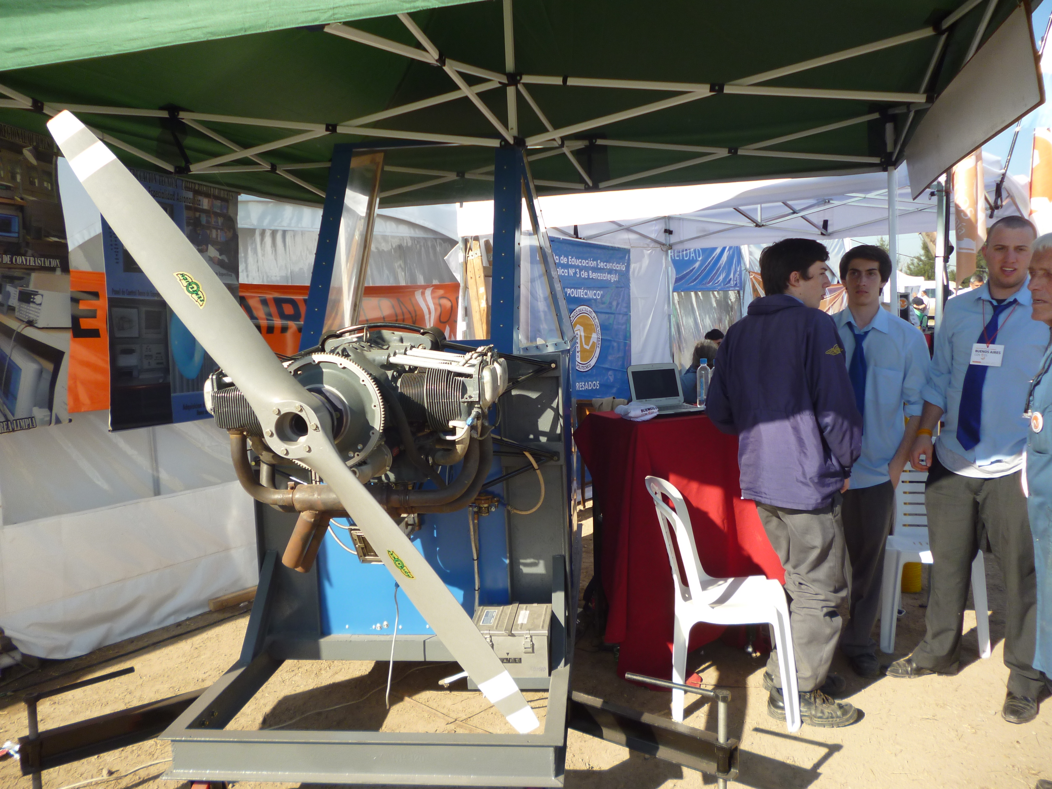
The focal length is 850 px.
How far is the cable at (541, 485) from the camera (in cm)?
295.0
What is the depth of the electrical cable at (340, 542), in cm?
265.0
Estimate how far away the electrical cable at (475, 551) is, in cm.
302.0
